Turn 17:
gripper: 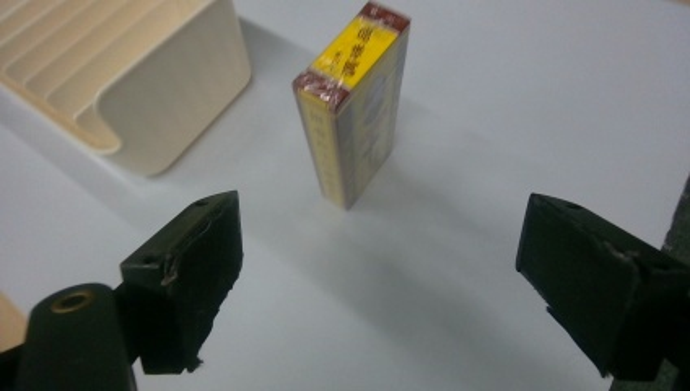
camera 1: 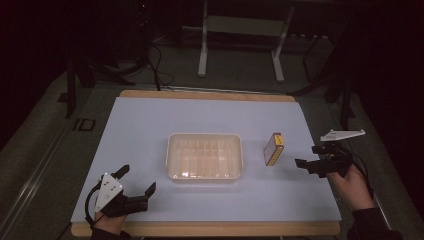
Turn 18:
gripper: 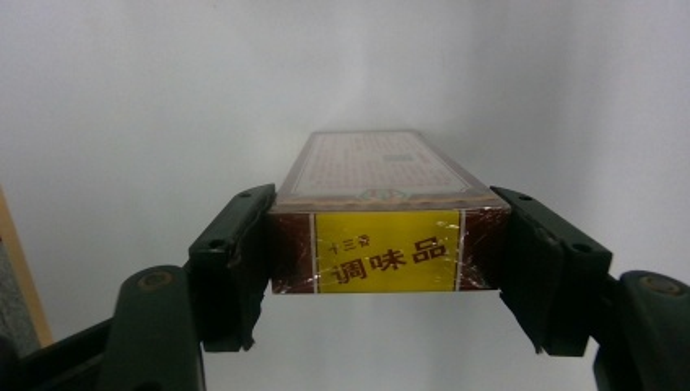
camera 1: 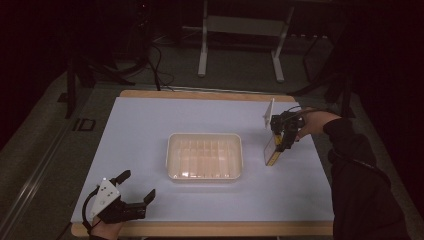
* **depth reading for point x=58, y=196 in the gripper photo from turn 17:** 27.4 cm
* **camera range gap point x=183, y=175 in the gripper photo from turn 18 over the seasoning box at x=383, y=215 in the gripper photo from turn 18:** 12.8 cm
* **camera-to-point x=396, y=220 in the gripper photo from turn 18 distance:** 7.6 cm
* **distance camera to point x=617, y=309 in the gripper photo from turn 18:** 6.3 cm
